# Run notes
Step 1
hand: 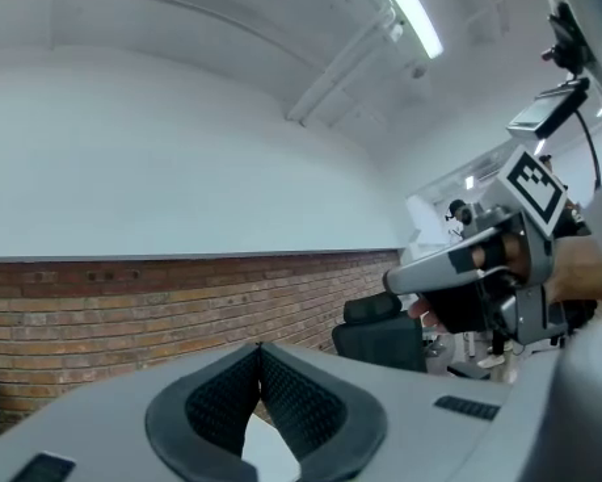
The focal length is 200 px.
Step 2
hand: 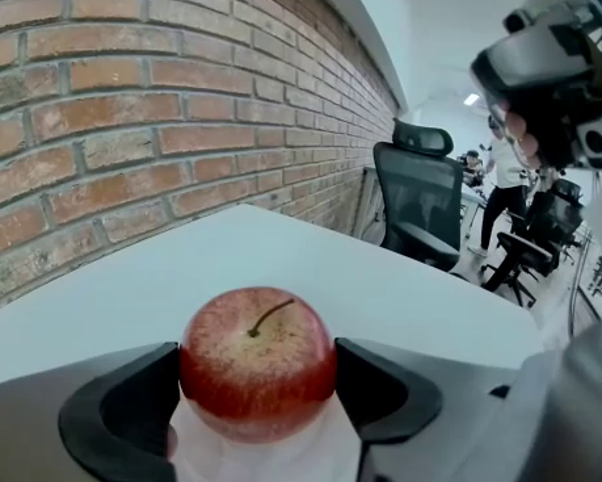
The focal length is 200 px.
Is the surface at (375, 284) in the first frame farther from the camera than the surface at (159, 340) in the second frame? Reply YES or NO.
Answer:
YES
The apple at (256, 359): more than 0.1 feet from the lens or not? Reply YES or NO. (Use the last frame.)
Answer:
YES
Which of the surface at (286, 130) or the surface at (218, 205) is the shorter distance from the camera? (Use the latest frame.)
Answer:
the surface at (218, 205)
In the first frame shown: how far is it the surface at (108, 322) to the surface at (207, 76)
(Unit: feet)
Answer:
6.2 feet
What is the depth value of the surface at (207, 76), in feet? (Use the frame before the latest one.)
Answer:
4.2 feet
